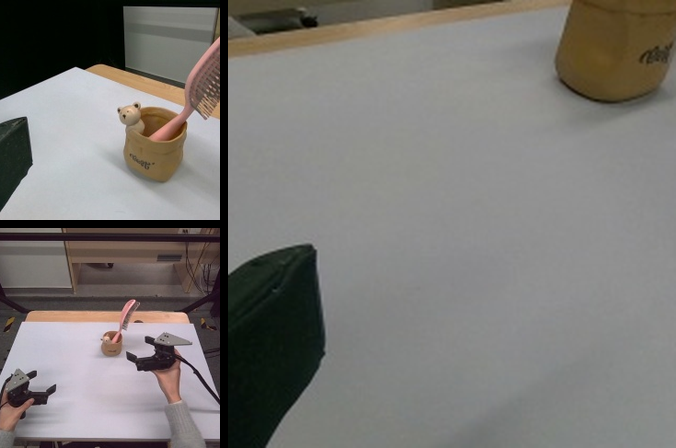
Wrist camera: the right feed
**Question:** I want to know how far the cup at (x=621, y=43) is from the camera.
**Answer:** The cup at (x=621, y=43) appears at a camera distance of 28.5cm.

**Question:** Give me the range from the camera to the point at (x=621, y=110).
**Answer:** From the viewpoint of this photo, the point at (x=621, y=110) is 30.5cm away.

**Question:** Tell me how far into the scene the point at (x=247, y=155) sits, measured from the camera.
**Answer:** The image puts the point at (x=247, y=155) at a depth of 26.1cm.

**Question:** How far is the point at (x=233, y=123) located from the cup at (x=621, y=43)?
**Answer:** The point at (x=233, y=123) and the cup at (x=621, y=43) are 24.4cm apart.

**Question:** how far away is the point at (x=231, y=408) from the camera in this shot
**Answer:** In this image, the depth of the point at (x=231, y=408) is roughly 6.6cm.

